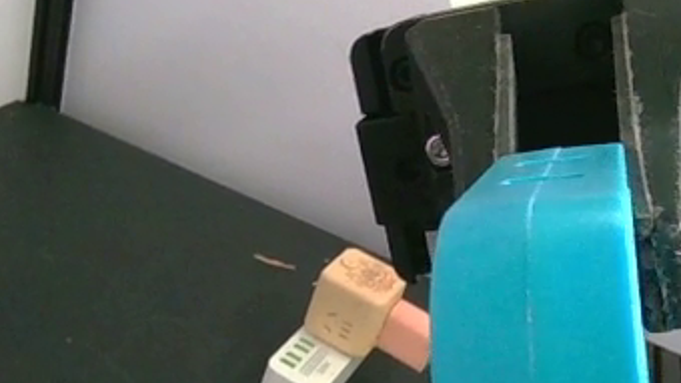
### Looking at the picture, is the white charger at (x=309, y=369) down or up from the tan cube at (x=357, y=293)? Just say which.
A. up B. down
B

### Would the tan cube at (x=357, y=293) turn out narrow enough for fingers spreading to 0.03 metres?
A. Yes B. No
B

